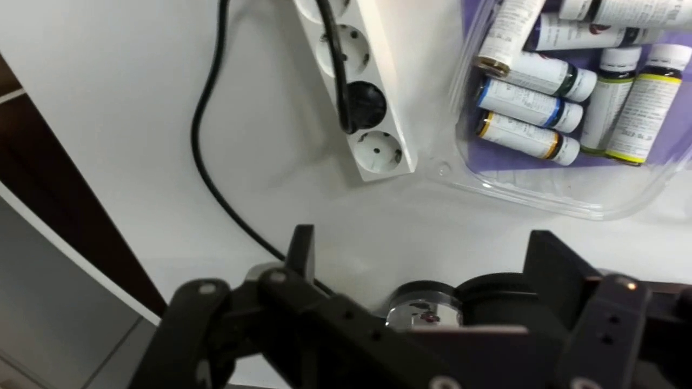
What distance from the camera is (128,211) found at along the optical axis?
505mm

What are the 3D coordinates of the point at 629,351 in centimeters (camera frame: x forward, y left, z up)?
(8.1, -5.8, -3.2)

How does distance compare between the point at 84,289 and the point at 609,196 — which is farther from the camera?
the point at 84,289

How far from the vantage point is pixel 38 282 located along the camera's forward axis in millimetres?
954

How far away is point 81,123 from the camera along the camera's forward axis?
0.438 m

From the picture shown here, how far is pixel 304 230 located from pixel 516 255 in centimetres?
32.2

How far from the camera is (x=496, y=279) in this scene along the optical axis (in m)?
0.421

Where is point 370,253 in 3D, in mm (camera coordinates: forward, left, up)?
(450, -25, -64)

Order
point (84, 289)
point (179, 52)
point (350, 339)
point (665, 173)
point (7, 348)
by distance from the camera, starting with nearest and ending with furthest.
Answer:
point (350, 339)
point (665, 173)
point (179, 52)
point (7, 348)
point (84, 289)

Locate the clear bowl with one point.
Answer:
(541, 203)

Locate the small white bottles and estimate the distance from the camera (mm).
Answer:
[522,134], 304 mm

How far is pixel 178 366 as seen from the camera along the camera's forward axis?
0.081 m

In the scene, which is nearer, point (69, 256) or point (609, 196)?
point (609, 196)

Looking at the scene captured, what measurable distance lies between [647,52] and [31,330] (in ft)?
3.959

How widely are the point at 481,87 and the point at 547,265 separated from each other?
0.184 metres

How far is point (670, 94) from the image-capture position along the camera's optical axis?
0.255 meters

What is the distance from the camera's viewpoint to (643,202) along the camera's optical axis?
34.1 centimetres

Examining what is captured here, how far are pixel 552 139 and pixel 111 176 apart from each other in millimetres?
472

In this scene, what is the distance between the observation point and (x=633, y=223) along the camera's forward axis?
1.163 feet
